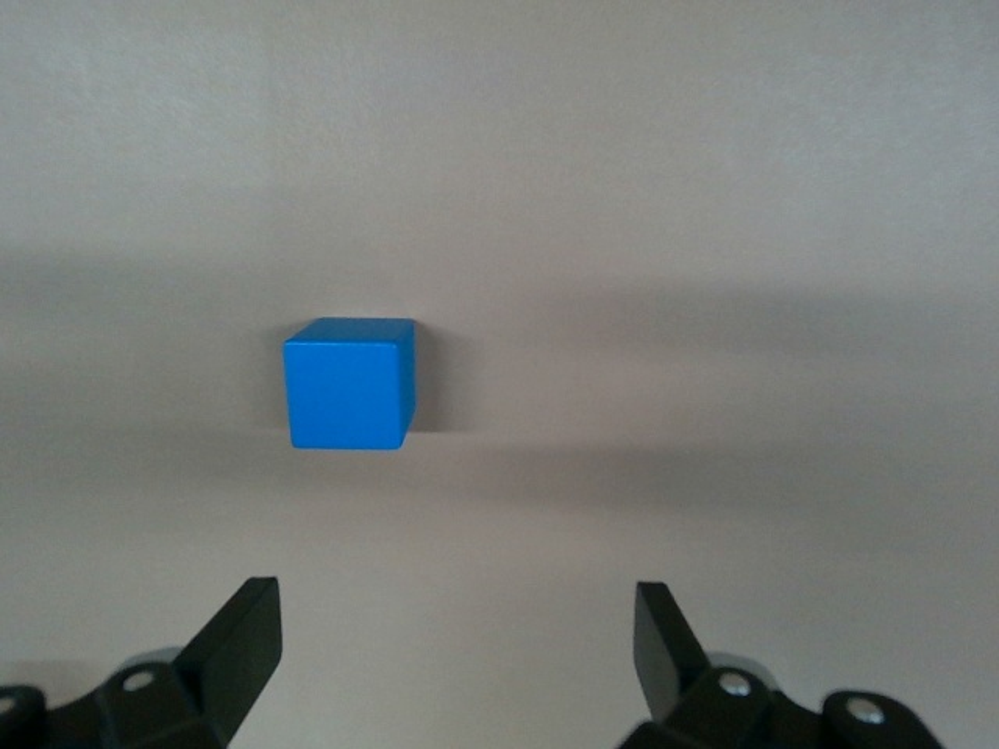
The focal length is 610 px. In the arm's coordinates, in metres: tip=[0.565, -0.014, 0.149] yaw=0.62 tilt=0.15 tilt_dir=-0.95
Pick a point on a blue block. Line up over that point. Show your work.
Blue block: pixel (350, 386)
Going straight down, the gripper lands at: (479, 412)
Gap right in the picture ≈ -0.053 m
Gap up in the picture ≈ 0.029 m
Picture right, in the arm's axes = (cos(yaw), sin(yaw)) = (cos(0.62), sin(0.62)) = (0.814, 0.581)
Picture up, in the arm's axes = (-sin(yaw), cos(yaw)) = (-0.581, 0.814)
Move = gap right × picture right + gap up × picture up = -0.053 × (0.814, 0.581) + 0.029 × (-0.581, 0.814) = (-0.060, -0.007) m
New position = tip + move = (0.565, -0.014) + (-0.060, -0.007) = (0.505, -0.021) m
Length of the move = √((-0.060)² + (-0.007)²) = 0.060 m
Lined up before the move (within 0.02 m)? 0.060 ≥ 0.02, so no
